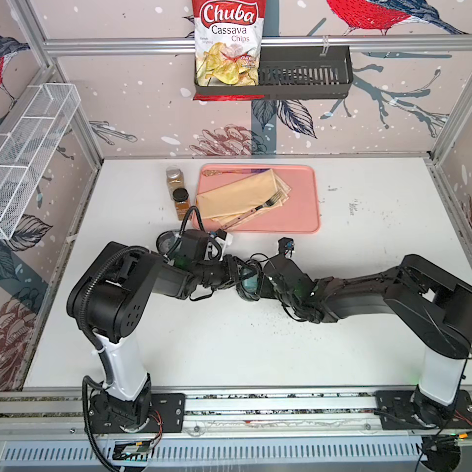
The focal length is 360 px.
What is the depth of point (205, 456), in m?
0.705
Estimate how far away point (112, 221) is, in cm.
107.6
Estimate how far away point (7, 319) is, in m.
0.824
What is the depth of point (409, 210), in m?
1.084
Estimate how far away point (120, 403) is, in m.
0.635
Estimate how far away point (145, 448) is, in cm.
71.3
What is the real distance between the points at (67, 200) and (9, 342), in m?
0.449
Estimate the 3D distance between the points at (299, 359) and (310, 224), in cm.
36.5
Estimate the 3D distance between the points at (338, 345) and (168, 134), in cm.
81.4
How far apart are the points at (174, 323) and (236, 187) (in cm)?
45.2
